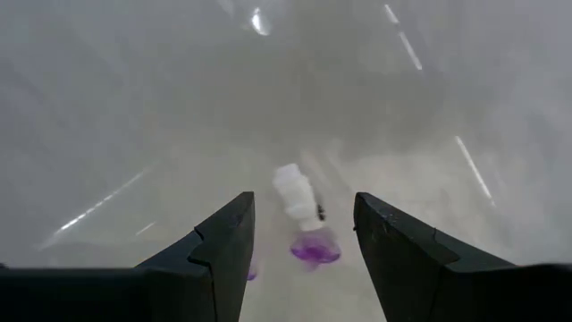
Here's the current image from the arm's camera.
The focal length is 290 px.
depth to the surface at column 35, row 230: 0.161 metres
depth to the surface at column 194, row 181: 0.139 metres
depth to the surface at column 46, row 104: 0.130 metres
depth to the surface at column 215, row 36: 0.112 metres
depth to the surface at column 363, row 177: 0.130 metres
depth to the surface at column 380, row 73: 0.112 metres
